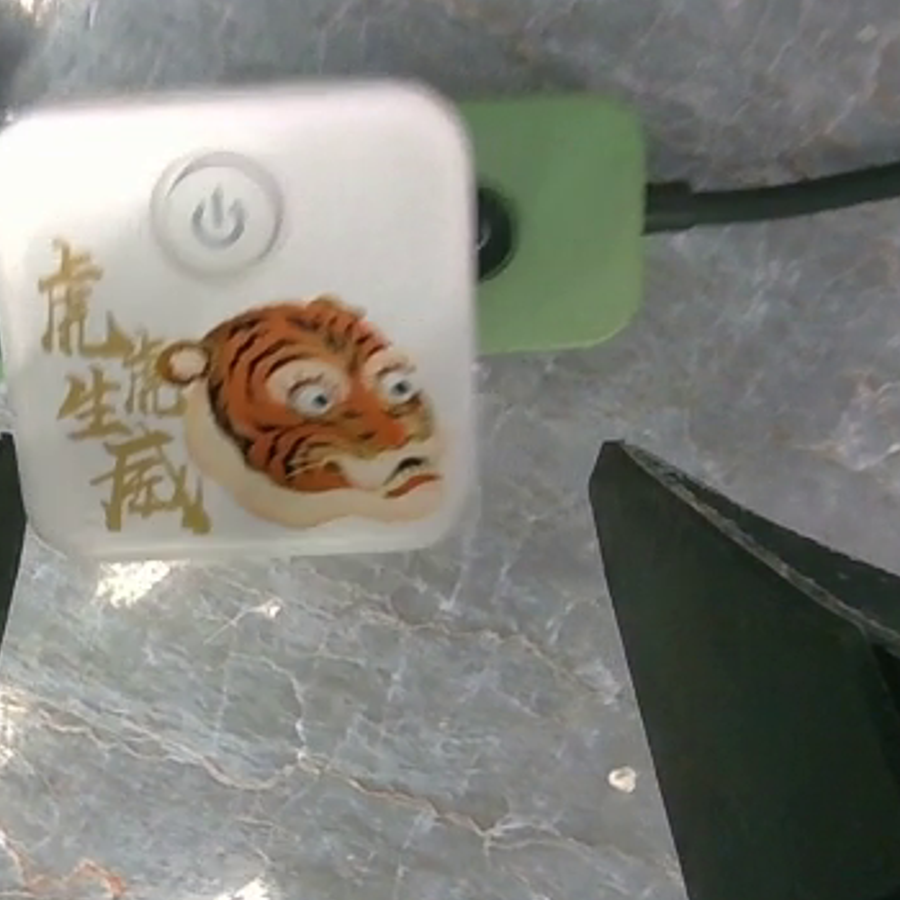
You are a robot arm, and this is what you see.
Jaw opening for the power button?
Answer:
The power button is approximately 1.4 cm in width.
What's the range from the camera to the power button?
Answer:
Relative to the camera, the power button sits at a depth of 11.4 cm.
